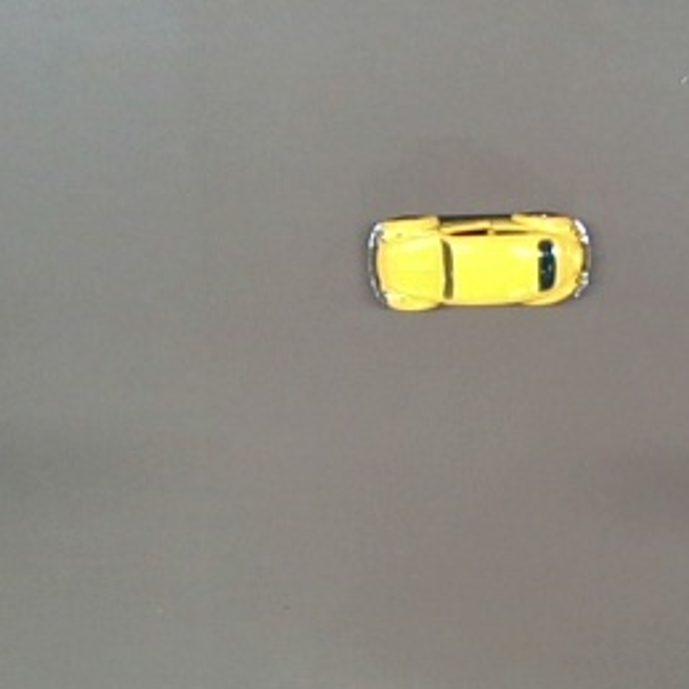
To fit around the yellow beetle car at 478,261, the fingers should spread 4.5 centimeters.
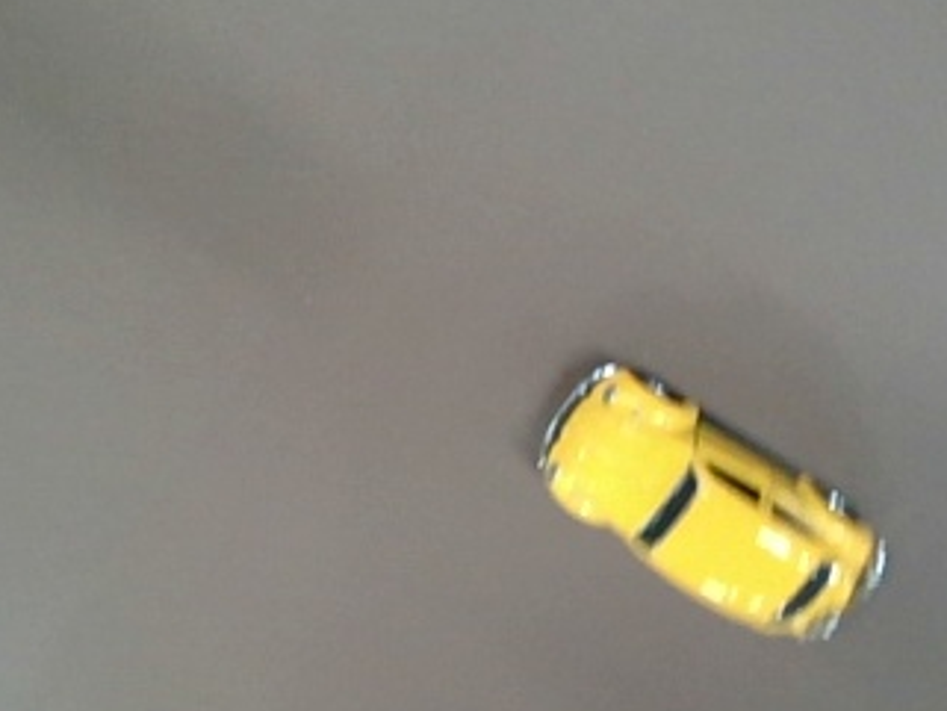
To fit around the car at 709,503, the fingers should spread 4.7 centimeters.
